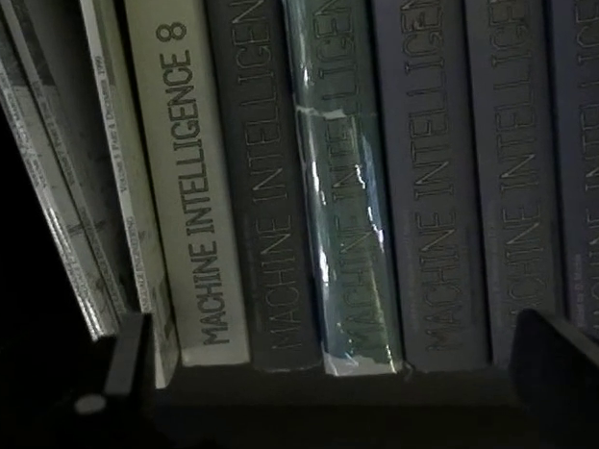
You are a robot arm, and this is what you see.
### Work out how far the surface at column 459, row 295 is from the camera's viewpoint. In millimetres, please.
roughly 361 mm

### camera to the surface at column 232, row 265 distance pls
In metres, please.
roughly 0.36 m

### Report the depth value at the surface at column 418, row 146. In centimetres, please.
roughly 34 cm

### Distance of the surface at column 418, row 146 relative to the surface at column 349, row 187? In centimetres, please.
roughly 4 cm

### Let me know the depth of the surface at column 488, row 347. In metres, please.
roughly 0.37 m

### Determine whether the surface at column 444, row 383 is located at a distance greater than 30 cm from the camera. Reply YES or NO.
YES

